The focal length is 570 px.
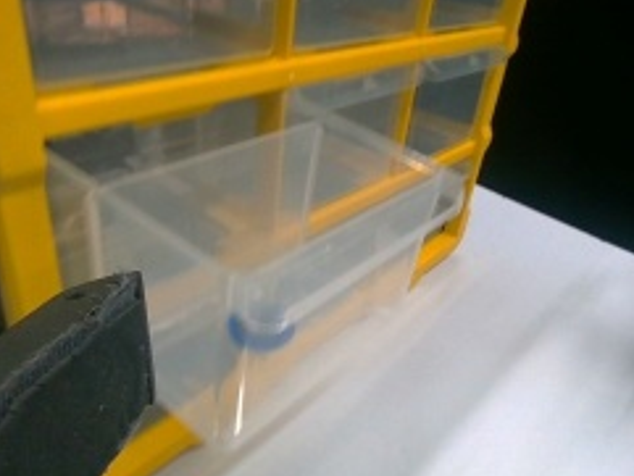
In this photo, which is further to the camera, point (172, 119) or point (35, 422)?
point (172, 119)

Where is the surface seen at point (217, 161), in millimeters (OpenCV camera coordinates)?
(-38, -29, 227)

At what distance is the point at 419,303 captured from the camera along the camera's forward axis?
481 millimetres

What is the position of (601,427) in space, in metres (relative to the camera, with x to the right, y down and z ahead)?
(0.202, 0.135, 0.381)

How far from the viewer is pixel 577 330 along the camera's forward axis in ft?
1.547

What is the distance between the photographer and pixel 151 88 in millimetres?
222

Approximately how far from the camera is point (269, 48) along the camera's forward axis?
0.870ft

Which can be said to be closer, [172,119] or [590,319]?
[172,119]

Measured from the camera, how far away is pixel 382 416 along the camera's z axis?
1.227 feet

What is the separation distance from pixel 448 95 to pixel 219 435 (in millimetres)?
313

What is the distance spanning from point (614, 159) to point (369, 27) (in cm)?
103.1

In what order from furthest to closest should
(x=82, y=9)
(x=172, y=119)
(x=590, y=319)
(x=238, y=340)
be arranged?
(x=590, y=319), (x=172, y=119), (x=82, y=9), (x=238, y=340)

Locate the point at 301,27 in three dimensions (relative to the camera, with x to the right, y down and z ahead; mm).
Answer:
(-7, -99, 274)

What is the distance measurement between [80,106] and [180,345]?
0.287 ft

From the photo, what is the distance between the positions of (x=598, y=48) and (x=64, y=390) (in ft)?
4.202

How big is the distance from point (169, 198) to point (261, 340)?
0.237 feet

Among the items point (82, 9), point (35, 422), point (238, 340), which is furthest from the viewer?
point (82, 9)

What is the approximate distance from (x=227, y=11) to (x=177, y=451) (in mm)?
232

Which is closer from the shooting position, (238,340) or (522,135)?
(238,340)

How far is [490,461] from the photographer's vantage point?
35.0 cm

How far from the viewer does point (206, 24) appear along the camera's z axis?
0.235 metres

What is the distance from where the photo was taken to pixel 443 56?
375mm

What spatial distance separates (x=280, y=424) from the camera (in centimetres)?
36.2
